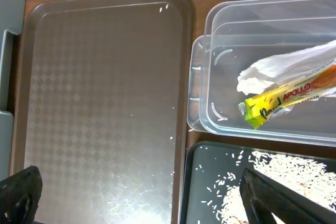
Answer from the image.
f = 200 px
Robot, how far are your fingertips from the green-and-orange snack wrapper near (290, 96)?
0.230 m.

